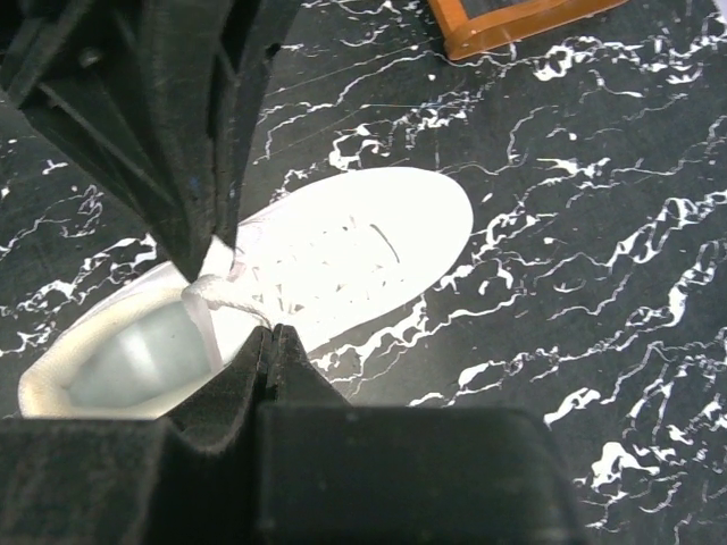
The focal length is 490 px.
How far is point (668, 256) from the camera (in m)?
0.396
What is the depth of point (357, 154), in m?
0.361
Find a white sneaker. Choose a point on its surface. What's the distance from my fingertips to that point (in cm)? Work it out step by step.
Where the fingertips would meet: pixel (272, 335), depth ≈ 14.9 cm
White sneaker: pixel (349, 246), depth ≈ 27.3 cm
Ahead = object depth - fingertip depth = 27.3 - 14.9 = 12.4 cm
Right of the fingertips ≈ 3.6 cm
Down from the fingertips ≈ -3.5 cm
Total distance = sqrt(ahead^2 + right^2 + down^2) = sqrt(12.4^2 + 3.6^2 + (-3.5)^2) = 13.4 cm
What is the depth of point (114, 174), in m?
0.160
